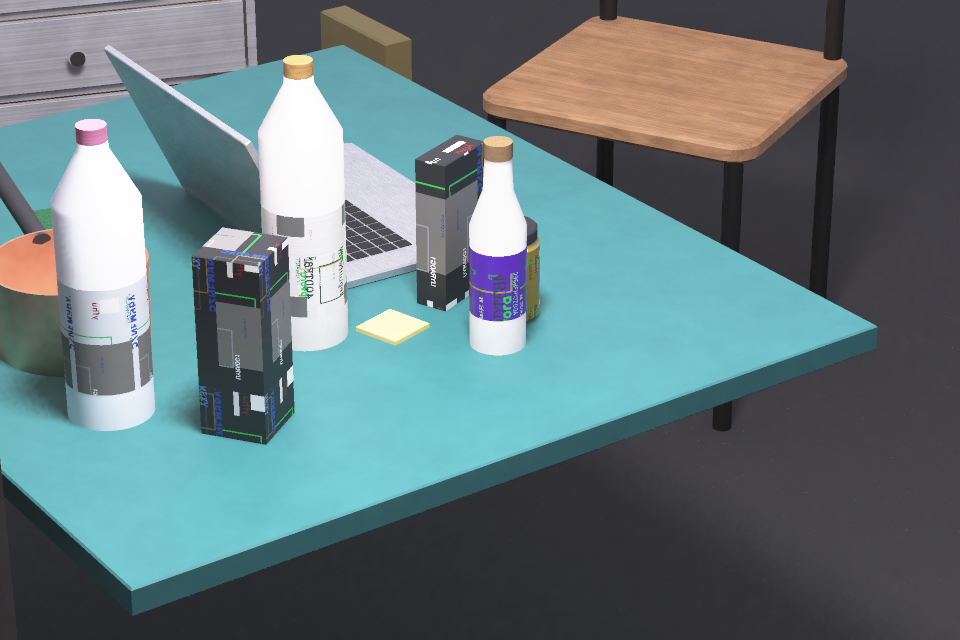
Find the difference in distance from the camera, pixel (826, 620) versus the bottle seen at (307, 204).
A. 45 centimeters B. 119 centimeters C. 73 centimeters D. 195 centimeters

C

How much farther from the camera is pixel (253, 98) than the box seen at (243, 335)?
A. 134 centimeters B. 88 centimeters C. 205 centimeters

B

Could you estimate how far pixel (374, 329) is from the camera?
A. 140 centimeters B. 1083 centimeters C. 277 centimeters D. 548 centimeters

C

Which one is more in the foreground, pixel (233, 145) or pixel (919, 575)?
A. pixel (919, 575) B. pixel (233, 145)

B

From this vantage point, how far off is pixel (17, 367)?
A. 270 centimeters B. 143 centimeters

A

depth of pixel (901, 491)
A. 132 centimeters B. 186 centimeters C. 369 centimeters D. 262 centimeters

C

